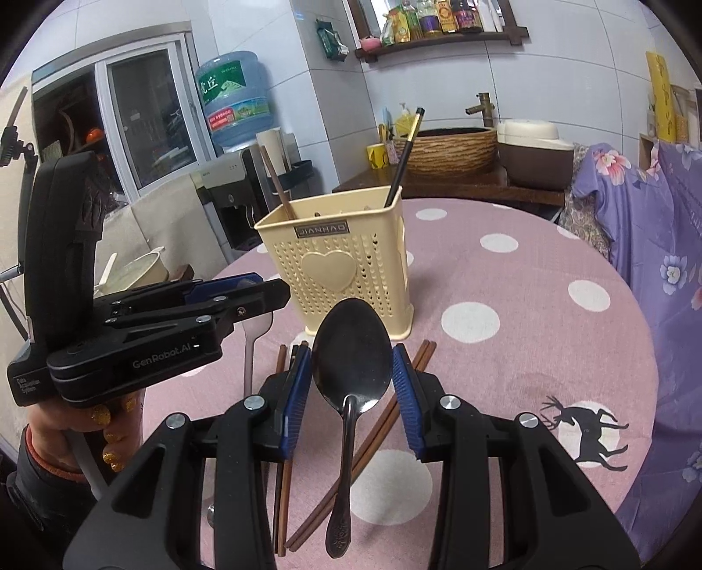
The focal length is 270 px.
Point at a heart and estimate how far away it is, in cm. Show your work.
Position in the image: (332, 270)
Opposite edges: (308, 252), (352, 281)
Size in the image = √((352 − 308)² + (281 − 252)²) = 53 px
Real size ≈ 5.1 cm
Depth = focal length × real size ÷ size in the image = 270 × 5.1 ÷ 53 = 26.0 cm
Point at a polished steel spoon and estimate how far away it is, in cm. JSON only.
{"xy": [352, 351], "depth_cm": 11.6}
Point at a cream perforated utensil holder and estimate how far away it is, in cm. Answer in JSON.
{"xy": [342, 248], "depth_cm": 24.3}
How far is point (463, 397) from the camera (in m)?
0.218
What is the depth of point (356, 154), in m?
1.061
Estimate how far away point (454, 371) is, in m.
0.245
